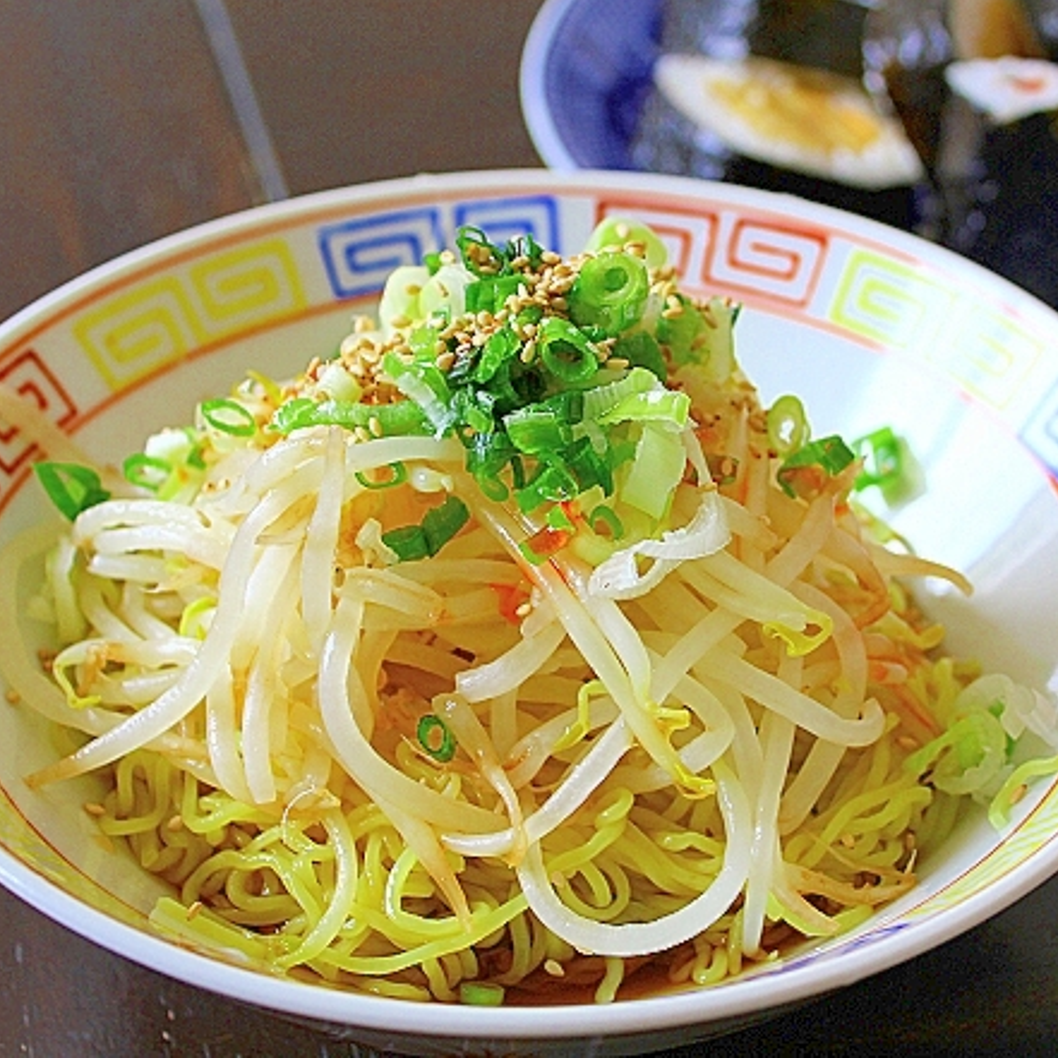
Query: Quick one: the sushi roll at <778, 133> or the chilled ramen noodle at <502, 644>, which is farther out from the camera? Reply in plain English.
Result: The sushi roll is the farther one.
Query: how big is the sushi roll at <778, 133> lengthwise
Reply in plain English.
Result: That's around 2.4 inches.
